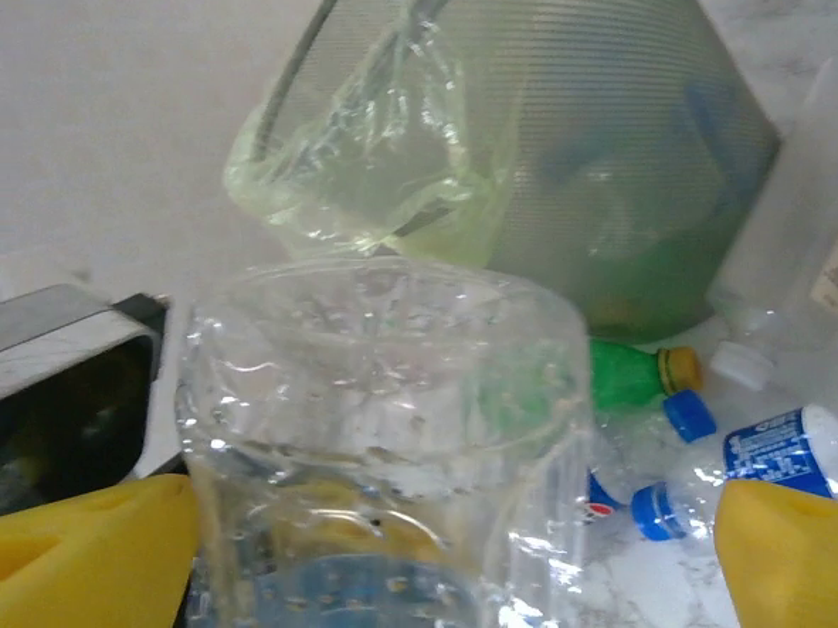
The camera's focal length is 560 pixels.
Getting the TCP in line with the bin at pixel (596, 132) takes 2.5 in to the right and 1.2 in up.
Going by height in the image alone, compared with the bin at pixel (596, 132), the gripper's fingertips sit lower.
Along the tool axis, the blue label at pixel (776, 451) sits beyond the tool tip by 5.3 in.
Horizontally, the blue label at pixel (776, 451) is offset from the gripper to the right.
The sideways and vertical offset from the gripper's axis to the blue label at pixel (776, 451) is 5.8 in to the right and 4.0 in down.
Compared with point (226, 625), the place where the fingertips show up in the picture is higher.
